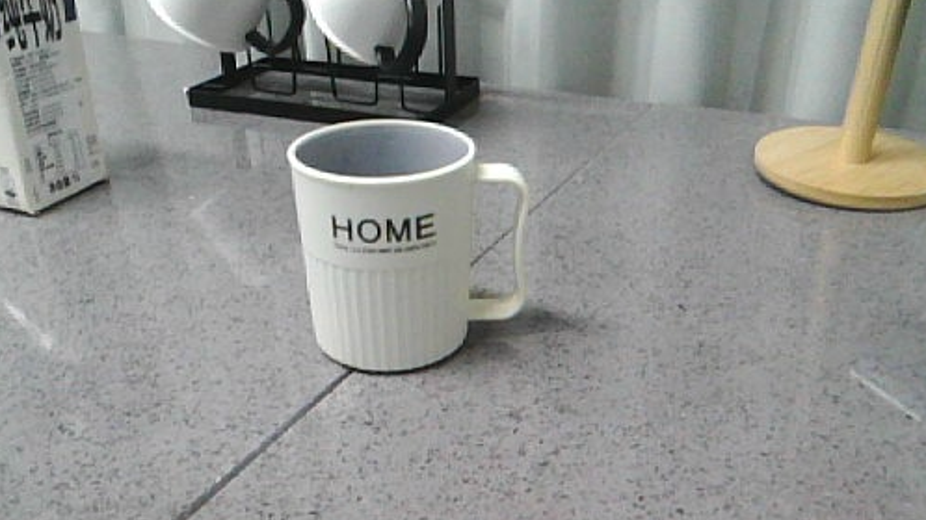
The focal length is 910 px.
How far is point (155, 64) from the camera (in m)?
0.927
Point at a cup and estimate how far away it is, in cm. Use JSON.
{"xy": [383, 186], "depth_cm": 37.2}
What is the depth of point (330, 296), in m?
0.410
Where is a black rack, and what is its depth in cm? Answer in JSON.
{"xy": [296, 88], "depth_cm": 82.5}
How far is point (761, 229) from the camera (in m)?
0.559
